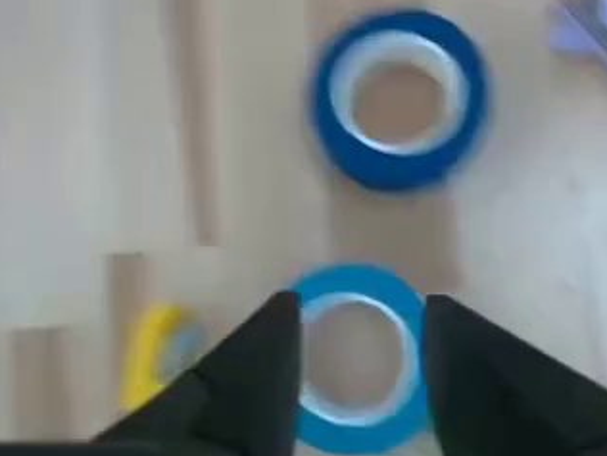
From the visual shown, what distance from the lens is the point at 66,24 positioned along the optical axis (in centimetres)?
26.2

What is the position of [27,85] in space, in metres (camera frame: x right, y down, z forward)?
(-0.116, -0.060, 0.261)

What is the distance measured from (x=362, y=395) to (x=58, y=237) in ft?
0.438

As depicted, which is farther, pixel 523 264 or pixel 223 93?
pixel 223 93

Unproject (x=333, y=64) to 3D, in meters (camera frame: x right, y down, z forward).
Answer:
(0.010, -0.057, 0.216)

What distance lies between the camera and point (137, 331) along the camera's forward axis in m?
0.241

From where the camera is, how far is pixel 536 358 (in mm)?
80

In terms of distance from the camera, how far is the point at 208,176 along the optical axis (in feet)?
0.802

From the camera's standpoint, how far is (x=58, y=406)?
242 mm

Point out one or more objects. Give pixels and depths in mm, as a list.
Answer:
- blue tape roll (360, 354): 228 mm

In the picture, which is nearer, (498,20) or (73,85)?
(498,20)

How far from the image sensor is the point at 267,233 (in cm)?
23.8

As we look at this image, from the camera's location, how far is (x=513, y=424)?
2.76 inches

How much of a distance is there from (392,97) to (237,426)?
192 millimetres

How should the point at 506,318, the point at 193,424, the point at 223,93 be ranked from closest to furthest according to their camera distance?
the point at 193,424, the point at 506,318, the point at 223,93

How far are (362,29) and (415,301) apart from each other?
0.095 metres

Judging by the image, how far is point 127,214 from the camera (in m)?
0.247

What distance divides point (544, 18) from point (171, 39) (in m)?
0.146
